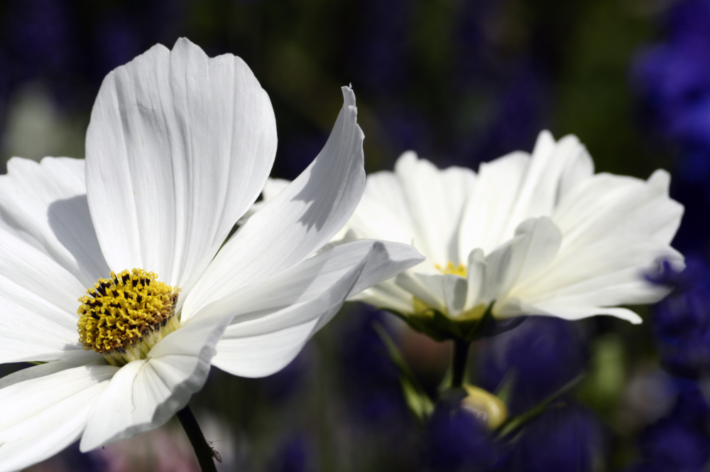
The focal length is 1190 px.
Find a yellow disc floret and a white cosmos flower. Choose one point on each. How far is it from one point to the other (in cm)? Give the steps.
Yellow disc floret: pixel (126, 313), depth ≈ 17.4 cm
White cosmos flower: pixel (518, 234), depth ≈ 17.7 cm
Difference across the image ≈ 5.9 cm
Depth difference = 17.7 − 17.4 = 0.3 cm
Distance = √(difference across the image² + depth difference²) = √(5.9² + 0.3²) = 5.9 cm
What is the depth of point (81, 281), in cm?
18.9
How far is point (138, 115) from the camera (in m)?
0.187
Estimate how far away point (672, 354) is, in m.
0.155
